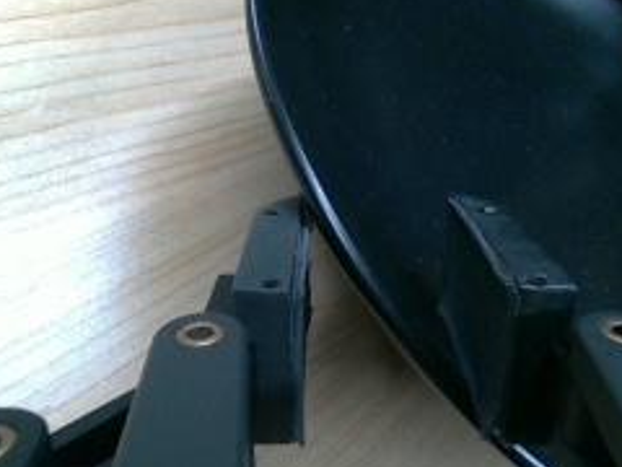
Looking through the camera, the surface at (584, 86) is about 21.3 centimeters away.
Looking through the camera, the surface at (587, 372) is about 6.5 centimeters away.
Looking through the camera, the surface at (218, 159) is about 17.3 centimeters away.
